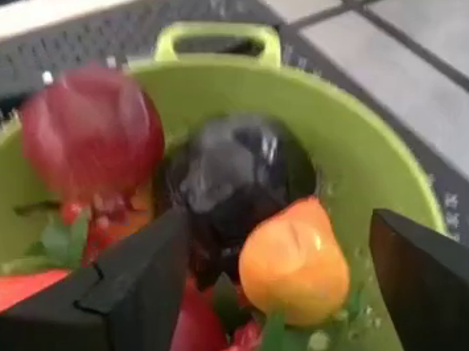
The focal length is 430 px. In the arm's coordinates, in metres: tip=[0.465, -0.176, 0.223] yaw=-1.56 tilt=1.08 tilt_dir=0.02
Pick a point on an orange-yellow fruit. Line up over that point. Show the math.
Orange-yellow fruit: pixel (293, 267)
Where the gripper would land: (283, 247)
Gap right in the picture ≈ 0.002 m
Gap up in the picture ≈ -0.005 m
Picture right, in the arm's axes = (cos(yaw), sin(yaw)) = (cos(-1.56), sin(-1.56)) = (0.011, -1.000)
Picture up, in the arm's axes = (-sin(yaw), cos(yaw)) = (1.000, 0.011)
Move = gap right × picture right + gap up × picture up = 0.002 × (0.011, -1.000) + (-0.005) × (1.000, 0.011) = (-0.005, -0.002) m
New position = tip + move = (0.465, -0.176) + (-0.005, -0.002) = (0.460, -0.178) m
Length of the move = √((-0.005)² + (-0.002)²) = 0.005 m
Lined up already (within 0.02 m)? 0.005 < 0.02, so yes
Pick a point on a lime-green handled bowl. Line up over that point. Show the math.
Lime-green handled bowl: pixel (202, 86)
Where the gripper would land: (283, 247)
Gap right in the picture ≈ -0.028 m
Gap up in the picture ≈ 0.081 m
Picture right, in the arm's axes = (cos(yaw), sin(yaw)) = (cos(-1.56), sin(-1.56)) = (0.011, -1.000)
Picture up, in the arm's axes = (-sin(yaw), cos(yaw)) = (1.000, 0.011)
Move = gap right × picture right + gap up × picture up = -0.028 × (0.011, -1.000) + 0.081 × (1.000, 0.011) = (0.081, 0.029) m
New position = tip + move = (0.465, -0.176) + (0.081, 0.029) = (0.546, -0.147) m
Length of the move = √(0.081² + 0.029²) = 0.086 m
Lined up already (within 0.02 m)? 0.086 ≥ 0.02, so no
